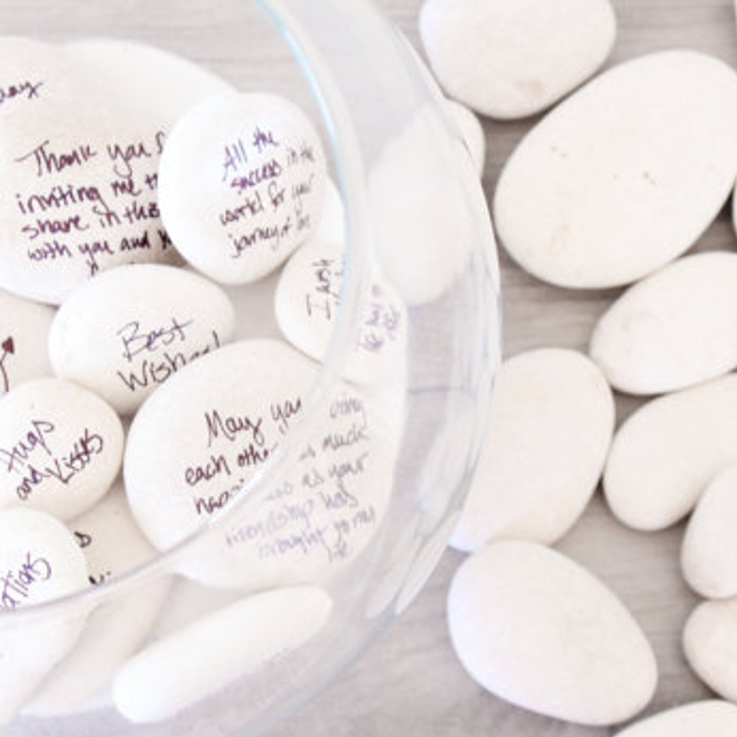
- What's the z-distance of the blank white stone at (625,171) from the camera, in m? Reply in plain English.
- Looking through the camera, the blank white stone at (625,171) is about 0.54 meters away.
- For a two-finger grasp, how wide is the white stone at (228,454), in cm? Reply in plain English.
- The real width of the white stone at (228,454) is roughly 6 centimeters.
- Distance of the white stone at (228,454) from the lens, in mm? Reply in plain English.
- The camera sees the white stone at (228,454) at a depth of 453 millimeters.
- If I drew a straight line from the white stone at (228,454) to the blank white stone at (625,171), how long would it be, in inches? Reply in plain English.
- A straight line from the white stone at (228,454) to the blank white stone at (625,171) would be 6 inches long.
